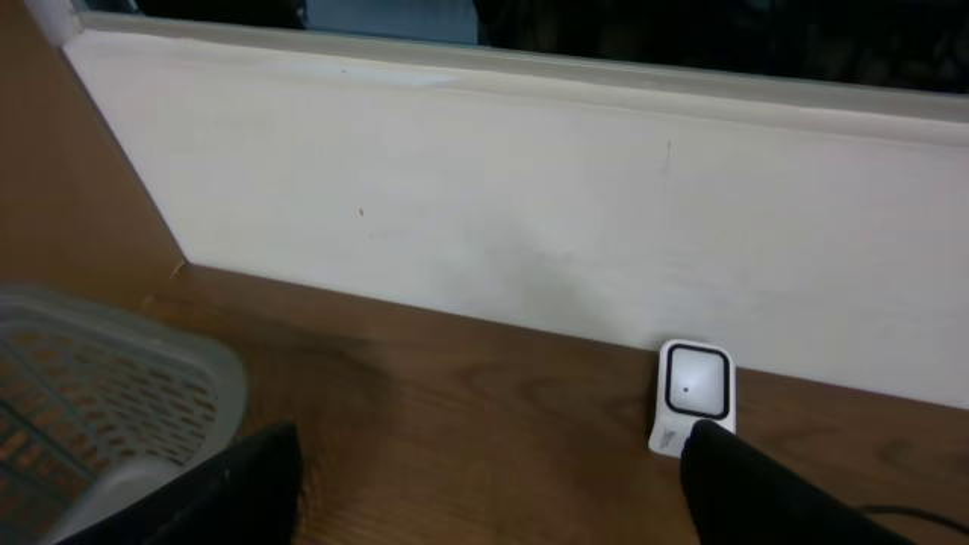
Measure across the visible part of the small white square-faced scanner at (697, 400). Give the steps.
Physical size ≈ 8.6 cm
Endpoints: (658, 395), (735, 405)
Size in pixels = sqrt((735 - 658)^2 + (405 - 395)^2) = 78 px
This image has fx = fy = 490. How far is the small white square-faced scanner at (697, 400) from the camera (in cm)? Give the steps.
Depth = focal length * physical size / size in pixels = 490 * 8.6 / 78 = 54.0 cm
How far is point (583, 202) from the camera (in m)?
0.561
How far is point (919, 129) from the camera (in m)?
0.430
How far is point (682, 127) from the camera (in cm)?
47.7
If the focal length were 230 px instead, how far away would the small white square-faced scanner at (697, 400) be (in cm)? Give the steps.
Depth = focal length * physical size / size in pixels = 230 * 8.6 / 78 = 25.4 cm
